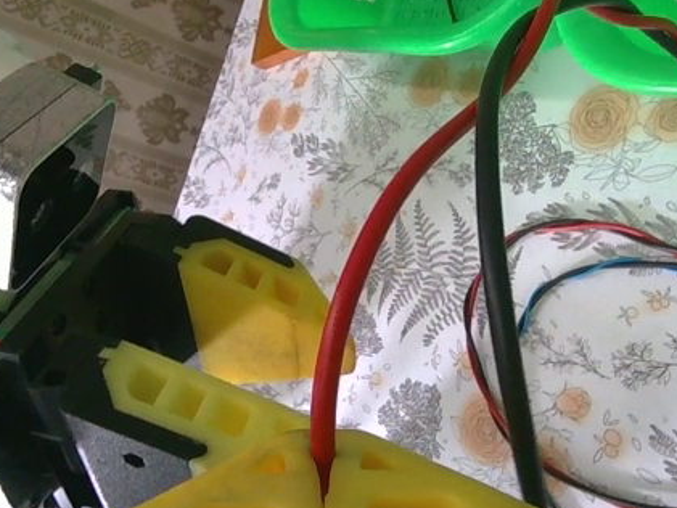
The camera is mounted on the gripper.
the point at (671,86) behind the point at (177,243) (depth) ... 3.6 cm.
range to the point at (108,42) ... 73.4 cm.
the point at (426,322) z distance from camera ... 43.1 cm.
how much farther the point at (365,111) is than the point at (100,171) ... 34.5 cm.
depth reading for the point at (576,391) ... 34.4 cm.
